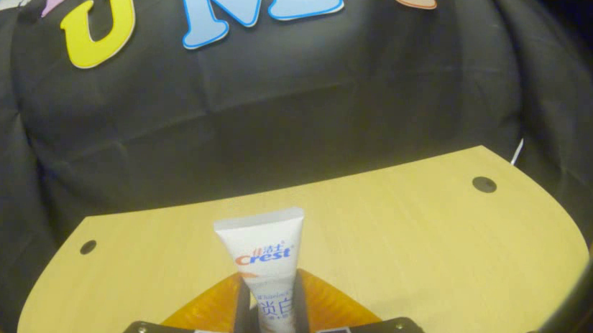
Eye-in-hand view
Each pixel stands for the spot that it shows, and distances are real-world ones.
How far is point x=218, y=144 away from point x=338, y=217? Looks like 32.5 cm.
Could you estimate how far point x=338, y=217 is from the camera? Estimated at 36.7 cm.
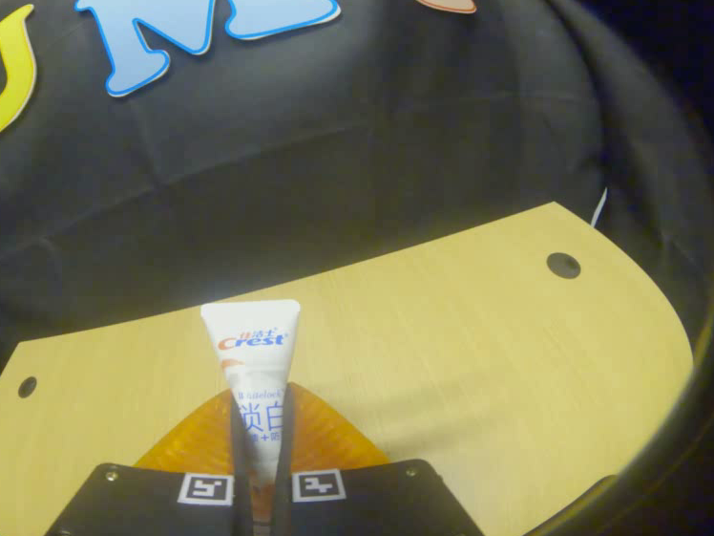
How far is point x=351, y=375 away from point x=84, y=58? Looks like 61.3 cm.
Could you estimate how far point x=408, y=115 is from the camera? Estimated at 40.0 cm.
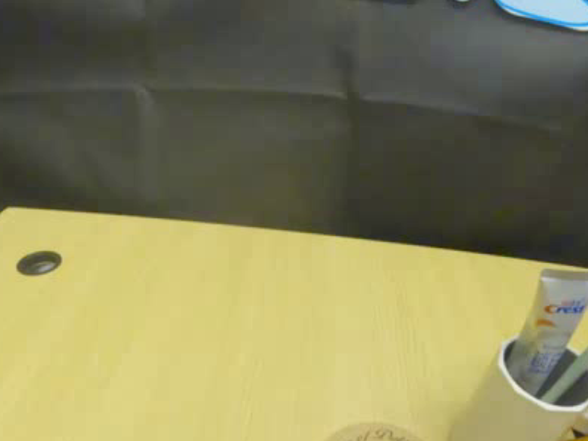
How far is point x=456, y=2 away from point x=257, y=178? Looks like 50.5 cm.
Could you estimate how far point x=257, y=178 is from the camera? Estimated at 83.8 cm.
